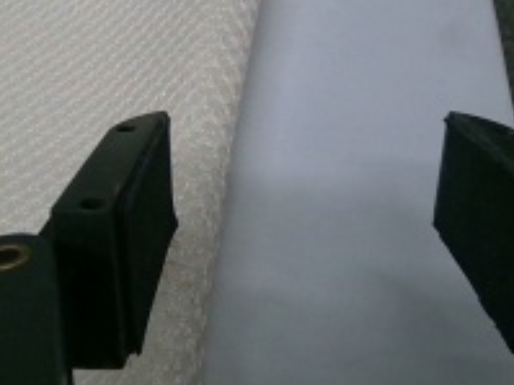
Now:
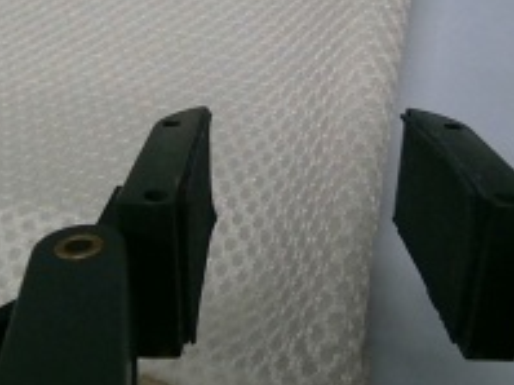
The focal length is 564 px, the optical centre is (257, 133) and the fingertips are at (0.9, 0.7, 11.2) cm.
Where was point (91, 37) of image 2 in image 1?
out of view
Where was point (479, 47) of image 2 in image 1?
[322, 82]
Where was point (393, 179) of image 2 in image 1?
[234, 212]
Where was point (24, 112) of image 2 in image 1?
out of view
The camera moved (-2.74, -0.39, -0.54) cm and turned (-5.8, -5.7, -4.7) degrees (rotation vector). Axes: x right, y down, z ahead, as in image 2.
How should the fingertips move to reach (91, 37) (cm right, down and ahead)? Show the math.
In image 1: out of view, so can't triangulate
Depth by eye ≈ 16.9 cm
Right of the camera = (x − centre x) × depth / focal length = (91 − 257) × 16.9 / 564 = -5.0 cm
Down from the camera = (y − centre y) × depth / focal length = (37 − 133) × 16.9 / 564 = -2.9 cm
Offset = (right, down, depth) − fingertips = (-5.0, -2.9, 16.9) − (0.9, 0.7, 11.2) = (-5.9, -3.6, 5.7) cm
Is that point where the fingertips would close? no
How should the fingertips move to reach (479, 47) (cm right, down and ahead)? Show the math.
In image 1: (322, 82)
Lens distortion: small
With the camera's turn undone = (322, 82) rotated by (5.8, 5.7, 4.7) degrees = (388, 30)
Parallax in x = 388 − 479 = -91 px
Pixels from centre = 388 − 257 = 131 px
Depth = (focal length × move right − pixels from centre × move ahead) / parallax = (564 × (-2.74) − 131 × (-0.54)) / (-91) = (-1545.36 − (-70.74)) / (-91) = -1474.62 / (-91) = 16.2 cm
Right of the camera = (x − centre x) × depth / focal length = (479 − 257) × 16.2 / 564 = 6.4 cm
Down from the camera = (y − centre y) × depth / focal length = (47 − 133) × 16.2 / 564 = -2.5 cm
Offset = (right, down, depth) − fingertips = (6.4, -2.5, 16.2) − (0.9, 0.7, 11.2) = (5.5, -3.2, 5.0) cm
Is that point where the fingertips would close? no
